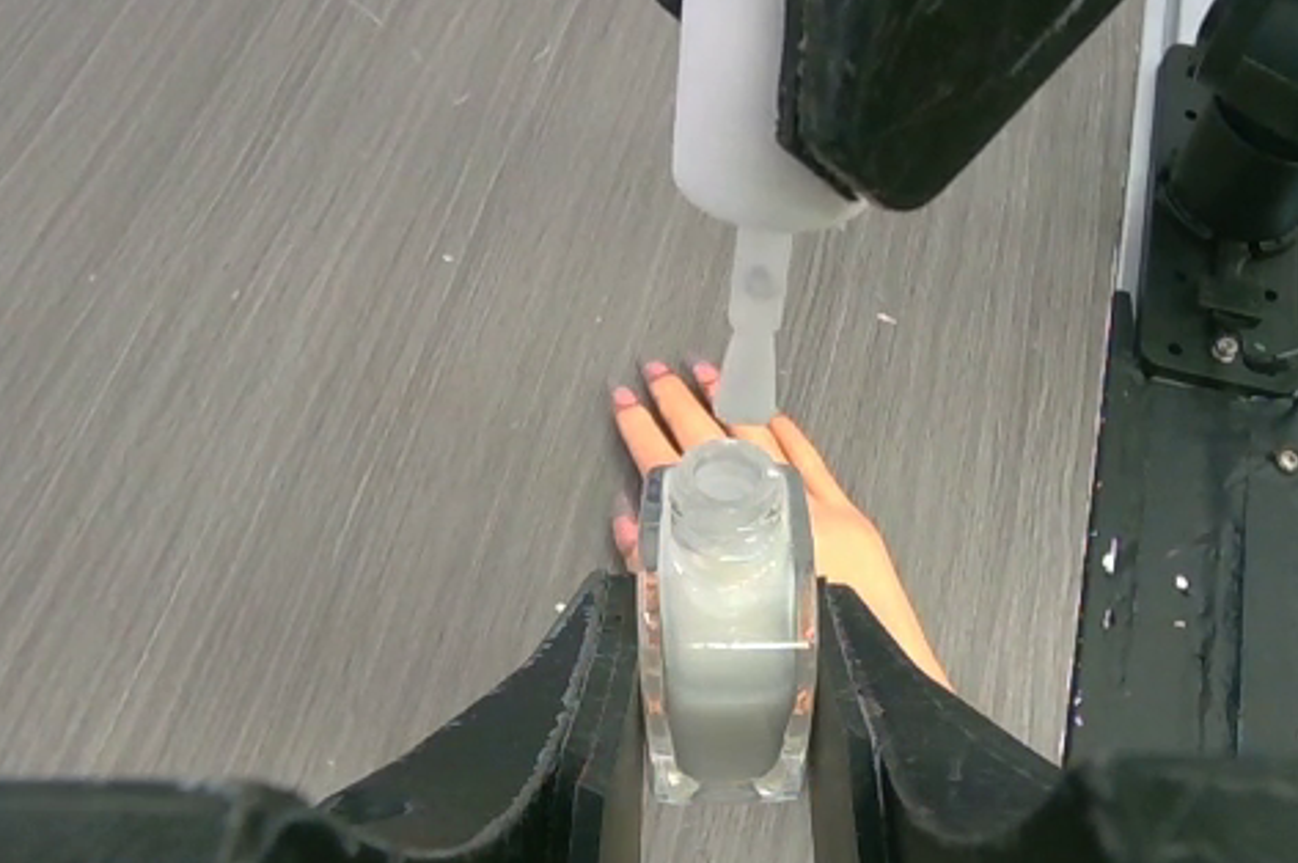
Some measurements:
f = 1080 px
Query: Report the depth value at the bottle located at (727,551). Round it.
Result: around 12cm
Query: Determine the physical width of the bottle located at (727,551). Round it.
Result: around 2cm
